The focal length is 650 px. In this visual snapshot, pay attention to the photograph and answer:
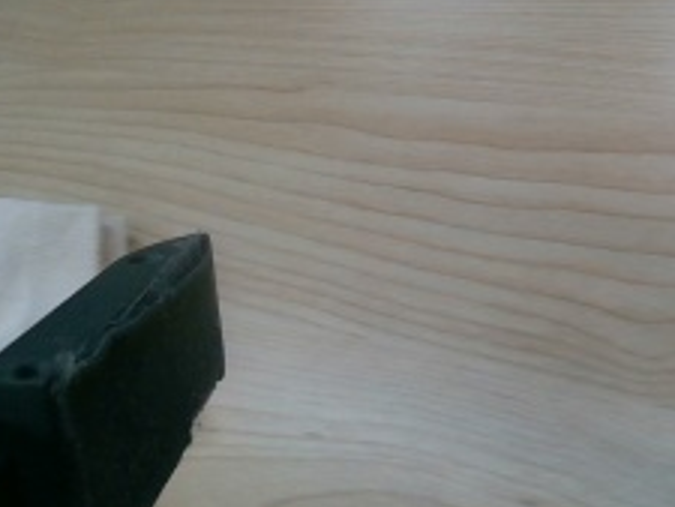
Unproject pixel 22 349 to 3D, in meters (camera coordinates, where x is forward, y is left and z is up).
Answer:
(0.071, 0.030, -0.009)

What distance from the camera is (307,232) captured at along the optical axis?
7.28 inches

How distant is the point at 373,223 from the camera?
0.179 metres

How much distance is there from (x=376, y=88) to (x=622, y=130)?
8.2cm

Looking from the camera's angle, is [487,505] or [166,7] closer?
[487,505]

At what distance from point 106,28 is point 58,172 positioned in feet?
0.298

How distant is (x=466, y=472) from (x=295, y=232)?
8.4 cm

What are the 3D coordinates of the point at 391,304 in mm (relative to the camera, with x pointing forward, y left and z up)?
(161, -14, -12)

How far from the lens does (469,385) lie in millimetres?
141

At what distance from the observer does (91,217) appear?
20.3 cm

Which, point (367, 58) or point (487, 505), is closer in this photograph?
point (487, 505)

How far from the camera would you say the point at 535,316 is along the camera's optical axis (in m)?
0.145

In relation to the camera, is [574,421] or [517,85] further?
[517,85]

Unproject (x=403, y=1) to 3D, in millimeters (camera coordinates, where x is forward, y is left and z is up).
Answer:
(244, -25, 96)

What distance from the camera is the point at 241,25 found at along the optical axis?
0.876 ft

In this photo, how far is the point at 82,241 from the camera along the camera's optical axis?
19.9cm

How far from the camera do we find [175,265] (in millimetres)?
89

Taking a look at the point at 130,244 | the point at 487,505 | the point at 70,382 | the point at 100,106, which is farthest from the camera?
the point at 100,106

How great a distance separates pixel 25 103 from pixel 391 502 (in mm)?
223

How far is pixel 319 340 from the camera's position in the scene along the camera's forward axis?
0.161 metres

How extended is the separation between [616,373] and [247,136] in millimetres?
140

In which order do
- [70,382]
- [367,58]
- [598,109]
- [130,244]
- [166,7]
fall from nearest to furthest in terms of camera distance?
[70,382]
[598,109]
[130,244]
[367,58]
[166,7]

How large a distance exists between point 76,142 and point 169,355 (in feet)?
0.611
